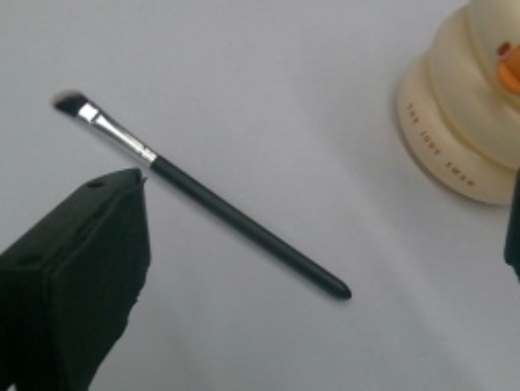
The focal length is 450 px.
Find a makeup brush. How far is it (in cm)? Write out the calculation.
Location: (72, 103)
Endpoints: (60, 95), (351, 292)
Size in the image = sqrt((351 - 60)**2 + (292 - 95)**2) = 351 px
Physical size ~ 15.7 cm
Depth = focal length * physical size / size in the image = 450 * 15.7 / 351 = 20.1 cm
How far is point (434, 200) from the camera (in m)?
0.241
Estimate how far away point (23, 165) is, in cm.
18.1
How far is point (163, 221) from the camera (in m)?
0.189
